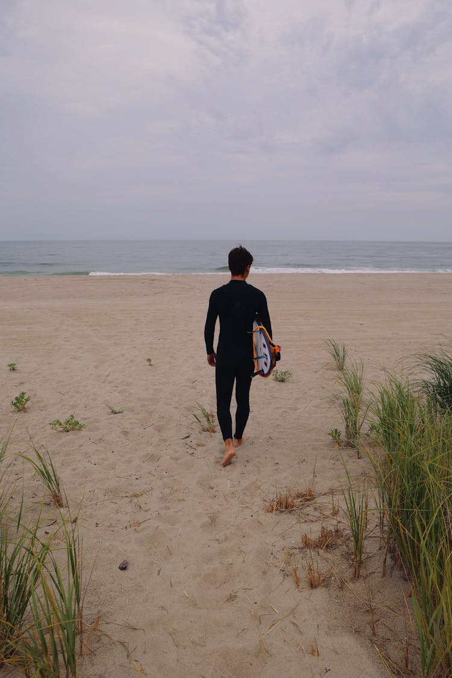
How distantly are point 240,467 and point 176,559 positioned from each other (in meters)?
1.17

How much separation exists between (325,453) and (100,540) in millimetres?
2070

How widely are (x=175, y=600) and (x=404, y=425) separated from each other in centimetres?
177

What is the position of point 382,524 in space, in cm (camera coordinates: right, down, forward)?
(96, 114, 248)

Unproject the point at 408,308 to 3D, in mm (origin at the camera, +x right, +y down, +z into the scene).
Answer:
(5034, -832, 11156)

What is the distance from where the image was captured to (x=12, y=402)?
4.69 meters

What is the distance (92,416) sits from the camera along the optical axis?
4.62 m

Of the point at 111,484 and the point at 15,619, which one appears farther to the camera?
the point at 111,484

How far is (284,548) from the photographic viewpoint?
2.56m

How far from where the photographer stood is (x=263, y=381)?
581 cm

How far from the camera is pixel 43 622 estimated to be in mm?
1919

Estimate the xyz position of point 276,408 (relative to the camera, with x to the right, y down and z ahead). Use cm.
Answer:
(61, 85, 490)

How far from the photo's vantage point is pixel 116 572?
2422mm

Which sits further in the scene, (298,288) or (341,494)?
(298,288)

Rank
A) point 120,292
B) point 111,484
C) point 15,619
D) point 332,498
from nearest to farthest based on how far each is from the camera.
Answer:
1. point 15,619
2. point 332,498
3. point 111,484
4. point 120,292

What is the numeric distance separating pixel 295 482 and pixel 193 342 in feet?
15.9

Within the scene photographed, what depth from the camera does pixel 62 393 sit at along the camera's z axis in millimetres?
5293

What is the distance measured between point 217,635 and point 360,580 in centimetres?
83

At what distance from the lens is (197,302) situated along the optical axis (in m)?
12.5

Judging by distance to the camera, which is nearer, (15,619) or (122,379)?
(15,619)

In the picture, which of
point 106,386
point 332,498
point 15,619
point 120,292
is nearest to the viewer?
point 15,619

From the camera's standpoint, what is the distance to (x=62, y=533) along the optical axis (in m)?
2.69

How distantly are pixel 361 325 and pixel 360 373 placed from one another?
3.39 m
